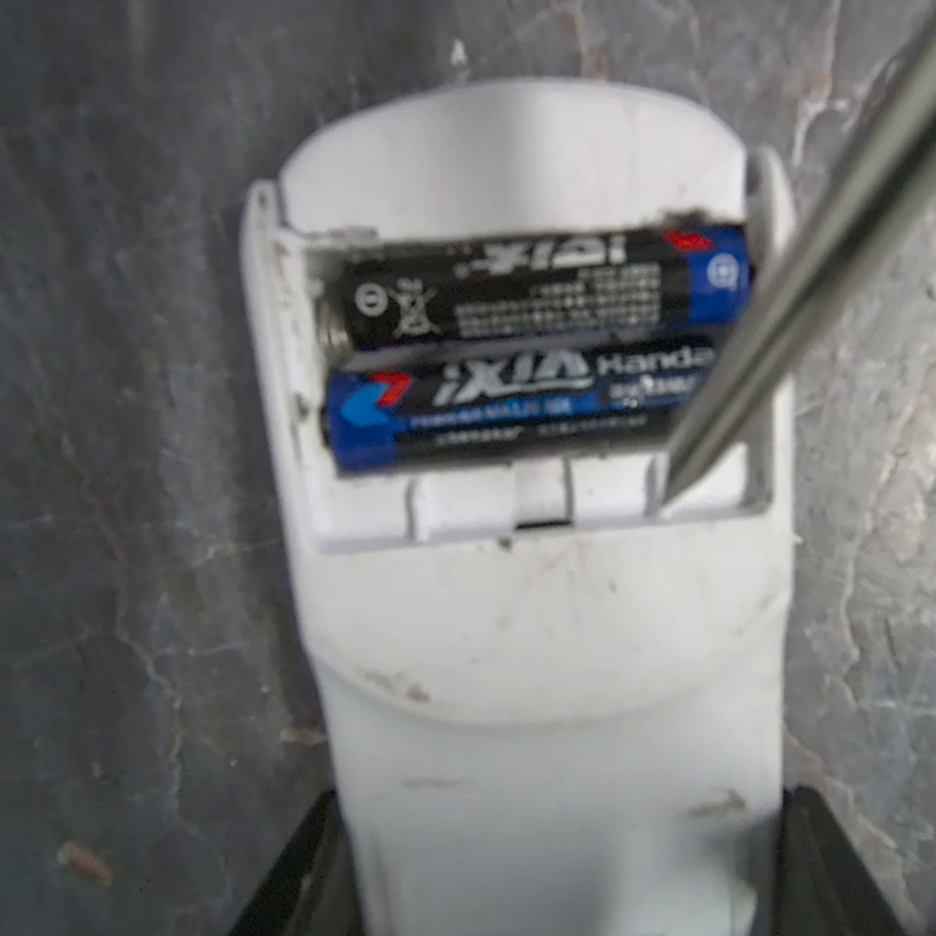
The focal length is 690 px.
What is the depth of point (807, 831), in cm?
8.3
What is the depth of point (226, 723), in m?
0.099
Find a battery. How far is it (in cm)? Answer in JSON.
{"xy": [469, 407], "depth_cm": 7.3}
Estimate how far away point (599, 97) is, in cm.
6.8
